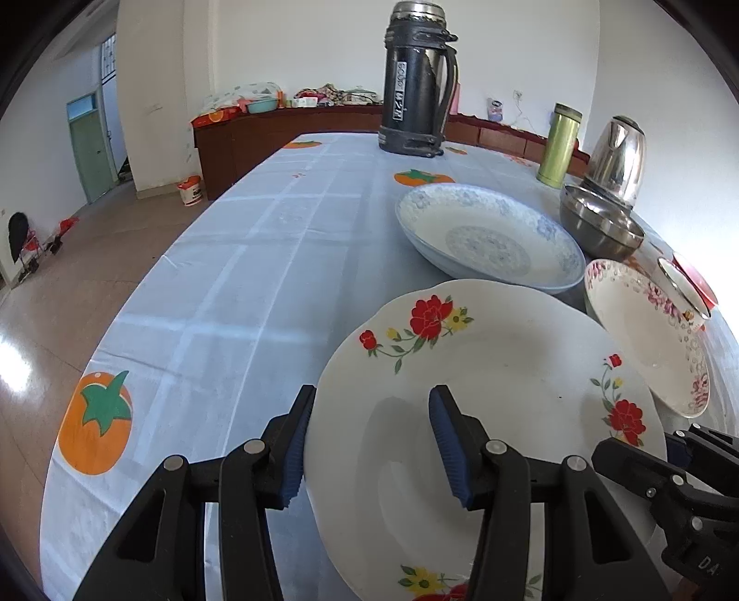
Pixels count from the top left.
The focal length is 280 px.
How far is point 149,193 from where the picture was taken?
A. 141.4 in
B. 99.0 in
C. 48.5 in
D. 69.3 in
B

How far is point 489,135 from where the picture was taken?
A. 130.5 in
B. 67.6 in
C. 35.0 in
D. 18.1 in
B

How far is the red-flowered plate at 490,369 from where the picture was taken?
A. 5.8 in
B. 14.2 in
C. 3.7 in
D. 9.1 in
A

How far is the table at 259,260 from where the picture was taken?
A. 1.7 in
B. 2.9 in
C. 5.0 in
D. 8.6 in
D

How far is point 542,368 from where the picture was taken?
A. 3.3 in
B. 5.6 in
B

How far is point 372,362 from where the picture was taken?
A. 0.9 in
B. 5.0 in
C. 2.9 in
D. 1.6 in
B

